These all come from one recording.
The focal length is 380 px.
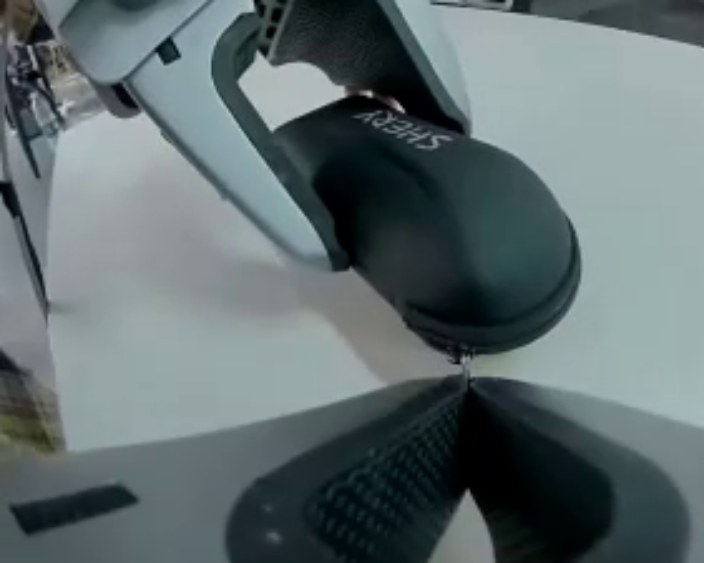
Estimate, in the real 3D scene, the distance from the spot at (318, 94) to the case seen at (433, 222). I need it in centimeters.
30.5
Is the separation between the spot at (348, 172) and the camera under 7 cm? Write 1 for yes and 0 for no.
0
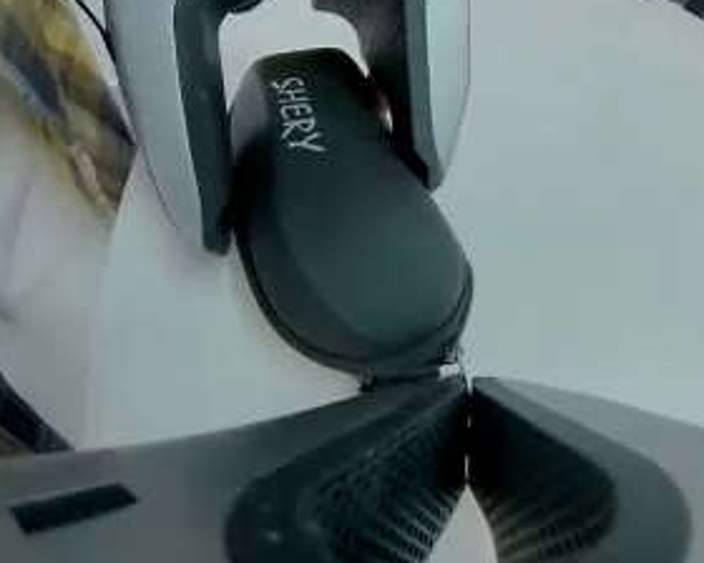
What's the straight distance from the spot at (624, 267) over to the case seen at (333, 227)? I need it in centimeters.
15.0
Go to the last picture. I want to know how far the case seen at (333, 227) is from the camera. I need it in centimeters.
11.1
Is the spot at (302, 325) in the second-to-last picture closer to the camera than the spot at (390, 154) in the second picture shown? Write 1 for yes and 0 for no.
0
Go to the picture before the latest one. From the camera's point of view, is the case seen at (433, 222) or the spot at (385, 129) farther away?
spot at (385, 129)
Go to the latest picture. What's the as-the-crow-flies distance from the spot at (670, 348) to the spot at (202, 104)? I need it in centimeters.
21.0
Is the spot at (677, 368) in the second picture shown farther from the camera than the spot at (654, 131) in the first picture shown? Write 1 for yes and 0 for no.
0
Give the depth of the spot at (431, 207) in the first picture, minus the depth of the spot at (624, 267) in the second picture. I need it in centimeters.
-4.8
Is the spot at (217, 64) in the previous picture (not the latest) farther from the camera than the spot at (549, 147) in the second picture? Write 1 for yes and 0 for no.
0
